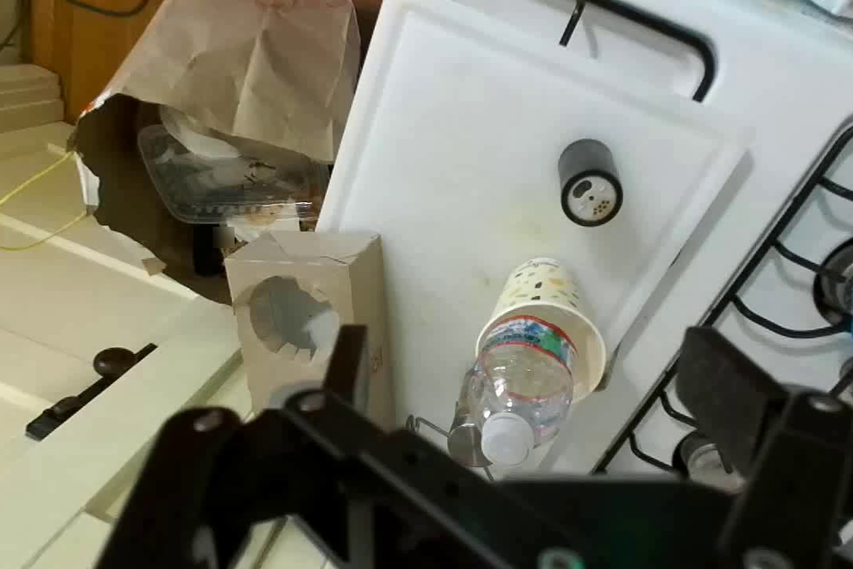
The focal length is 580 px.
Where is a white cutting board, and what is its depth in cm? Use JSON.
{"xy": [480, 97], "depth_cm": 44.3}
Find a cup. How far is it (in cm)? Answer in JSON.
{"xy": [539, 295], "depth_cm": 39.9}
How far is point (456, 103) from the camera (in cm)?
44.9
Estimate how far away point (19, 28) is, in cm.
154.9
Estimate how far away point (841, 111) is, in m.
0.43
